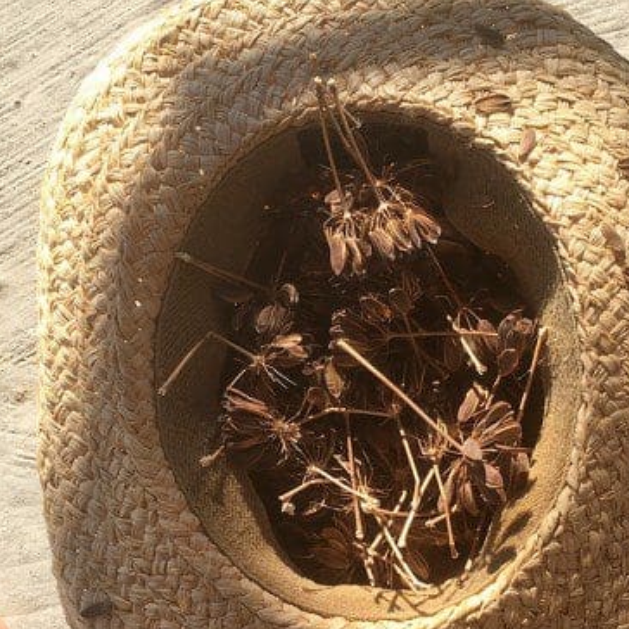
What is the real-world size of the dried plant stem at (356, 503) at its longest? 67 mm end to end.
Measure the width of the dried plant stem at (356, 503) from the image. That'd be about 2 mm.
